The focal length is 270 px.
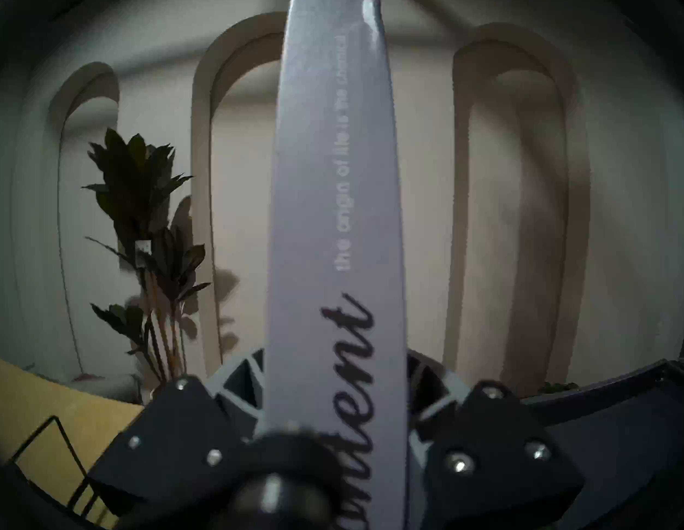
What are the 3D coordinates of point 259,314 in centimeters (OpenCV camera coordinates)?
(-48.7, 29.2, 155.2)

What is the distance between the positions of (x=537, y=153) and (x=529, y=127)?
0.156m

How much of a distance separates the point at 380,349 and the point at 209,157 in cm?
167.3

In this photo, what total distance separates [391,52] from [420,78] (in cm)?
19.3

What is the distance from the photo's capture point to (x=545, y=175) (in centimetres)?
137.7

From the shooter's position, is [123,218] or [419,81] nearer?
[123,218]

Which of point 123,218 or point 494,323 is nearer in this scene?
point 123,218

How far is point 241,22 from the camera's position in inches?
44.94

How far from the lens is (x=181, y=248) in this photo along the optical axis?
1288 mm

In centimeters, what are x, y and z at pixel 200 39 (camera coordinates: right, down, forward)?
(-74.1, -118.8, 114.6)

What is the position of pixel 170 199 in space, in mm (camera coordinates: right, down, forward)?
(-879, -338, 1272)

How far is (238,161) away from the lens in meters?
1.426

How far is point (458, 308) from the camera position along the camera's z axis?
1507 millimetres

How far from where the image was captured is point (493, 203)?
4.645ft

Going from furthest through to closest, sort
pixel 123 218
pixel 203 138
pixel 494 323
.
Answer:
1. pixel 494 323
2. pixel 203 138
3. pixel 123 218

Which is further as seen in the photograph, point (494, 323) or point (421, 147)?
point (494, 323)

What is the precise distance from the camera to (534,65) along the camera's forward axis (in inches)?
50.44

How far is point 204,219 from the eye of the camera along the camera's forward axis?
55.48 inches

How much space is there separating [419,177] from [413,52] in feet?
2.018

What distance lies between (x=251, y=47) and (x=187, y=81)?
433 millimetres

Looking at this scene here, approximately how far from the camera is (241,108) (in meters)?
1.382

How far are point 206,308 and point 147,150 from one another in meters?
0.890

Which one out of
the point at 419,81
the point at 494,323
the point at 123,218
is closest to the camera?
the point at 123,218
